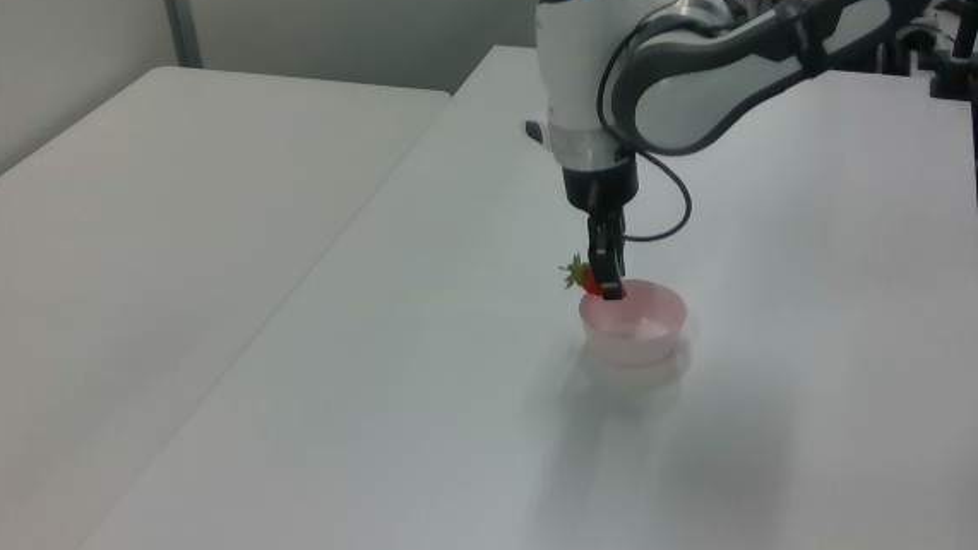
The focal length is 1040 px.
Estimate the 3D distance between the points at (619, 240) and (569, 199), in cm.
7.1
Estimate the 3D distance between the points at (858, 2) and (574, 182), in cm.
32.3
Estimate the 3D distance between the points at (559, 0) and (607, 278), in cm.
30.1
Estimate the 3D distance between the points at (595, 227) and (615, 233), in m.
0.035
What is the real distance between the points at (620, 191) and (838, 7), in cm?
28.9
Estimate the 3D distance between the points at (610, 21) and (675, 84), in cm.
11.4
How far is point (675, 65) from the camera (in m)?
0.848
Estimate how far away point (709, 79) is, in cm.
84.4
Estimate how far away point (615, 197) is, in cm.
104.2
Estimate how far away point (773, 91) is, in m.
0.849
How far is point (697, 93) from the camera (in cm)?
84.9
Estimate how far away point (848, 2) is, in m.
0.800
